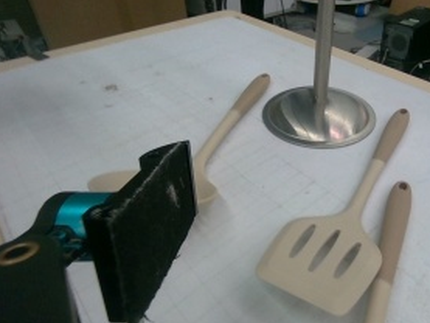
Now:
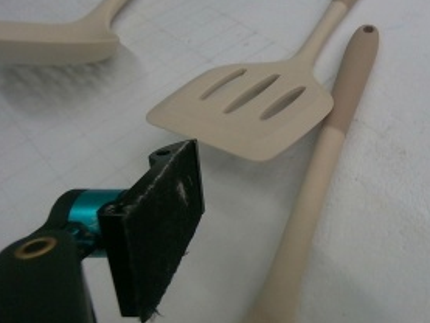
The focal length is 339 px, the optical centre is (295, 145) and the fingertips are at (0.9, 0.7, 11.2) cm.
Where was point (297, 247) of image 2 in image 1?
out of view
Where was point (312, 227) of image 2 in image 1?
out of view
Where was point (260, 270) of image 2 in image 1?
out of view
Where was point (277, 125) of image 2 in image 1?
[346, 282]
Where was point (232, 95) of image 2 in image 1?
[310, 253]
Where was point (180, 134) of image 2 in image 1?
[280, 288]
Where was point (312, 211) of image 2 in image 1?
out of view
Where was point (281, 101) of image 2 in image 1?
[345, 257]
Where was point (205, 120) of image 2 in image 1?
[297, 277]
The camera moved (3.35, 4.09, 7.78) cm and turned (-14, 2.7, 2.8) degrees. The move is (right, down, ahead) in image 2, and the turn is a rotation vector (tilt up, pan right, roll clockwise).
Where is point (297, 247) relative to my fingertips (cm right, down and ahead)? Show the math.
In image 1: out of view, so can't triangulate
Depth ≈ 15.1 cm
Right of the camera = (x − centre x) × depth / focal length = (297 − 295) × 15.1 / 339 = 0.1 cm
Down from the camera = (y − centre y) × depth / focal length = (247 − 145) × 15.1 / 339 = 4.5 cm
Offset = (right, down, depth) − fingertips = (0.1, 4.5, 15.1) − (0.9, 0.7, 11.2) = (-0.8, 3.8, 3.9) cm
If I closed now, would that point be between the fingertips? no
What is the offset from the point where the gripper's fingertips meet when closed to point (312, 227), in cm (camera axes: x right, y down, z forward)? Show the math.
In image 1: out of view, so can't triangulate
Depth ≈ 15.8 cm
Right of the camera = (x − centre x) × depth / focal length = (312 − 295) × 15.8 / 339 = 0.8 cm
Down from the camera = (y − centre y) × depth / focal length = (227 − 145) × 15.8 / 339 = 3.8 cm
Offset = (right, down, depth) − fingertips = (0.8, 3.8, 15.8) − (0.9, 0.7, 11.2) = (-0.1, 3.1, 4.6) cm
If I closed now, would that point be between the fingertips? no
